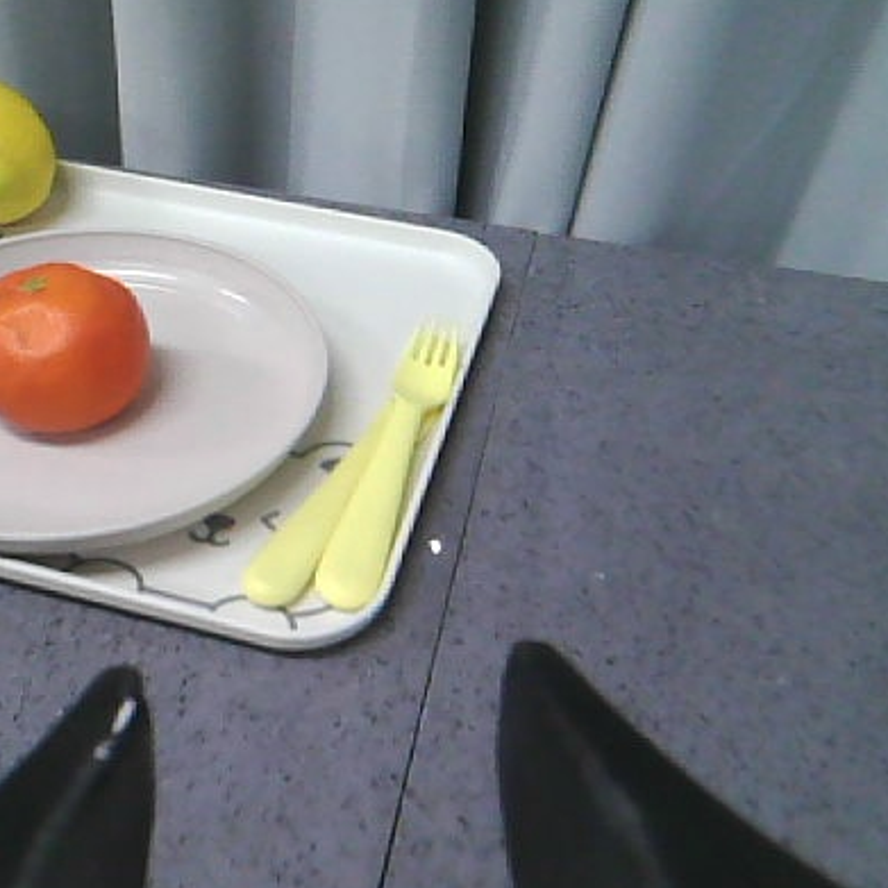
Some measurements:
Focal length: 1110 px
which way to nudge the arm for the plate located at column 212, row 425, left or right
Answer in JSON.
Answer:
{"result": "left"}
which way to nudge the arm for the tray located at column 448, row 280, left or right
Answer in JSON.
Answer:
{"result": "right"}
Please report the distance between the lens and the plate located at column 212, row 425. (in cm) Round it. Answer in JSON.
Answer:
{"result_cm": 45}
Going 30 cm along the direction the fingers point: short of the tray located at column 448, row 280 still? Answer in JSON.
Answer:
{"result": true}
